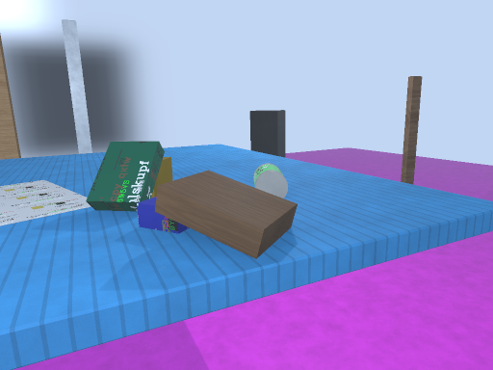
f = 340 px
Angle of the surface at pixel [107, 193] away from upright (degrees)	46°
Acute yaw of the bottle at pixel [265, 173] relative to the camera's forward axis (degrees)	0°
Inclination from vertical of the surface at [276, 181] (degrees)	0°
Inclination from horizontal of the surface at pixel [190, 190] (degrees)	15°
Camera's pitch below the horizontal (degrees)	12°
